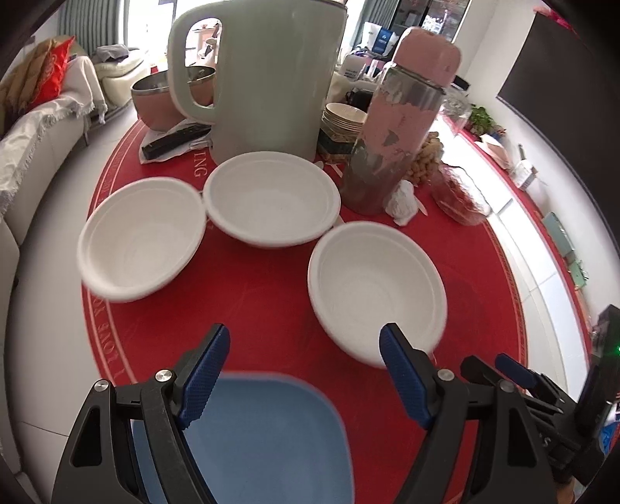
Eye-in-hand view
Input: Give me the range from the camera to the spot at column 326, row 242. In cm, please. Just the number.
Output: 19.2
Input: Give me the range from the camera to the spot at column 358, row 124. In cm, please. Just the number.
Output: 28.2
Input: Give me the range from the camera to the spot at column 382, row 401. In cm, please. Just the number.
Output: 17.5
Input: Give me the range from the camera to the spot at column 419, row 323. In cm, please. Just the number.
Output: 19.1
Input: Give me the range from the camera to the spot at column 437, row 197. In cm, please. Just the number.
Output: 33.2
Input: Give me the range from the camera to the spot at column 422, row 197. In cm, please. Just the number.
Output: 34.5
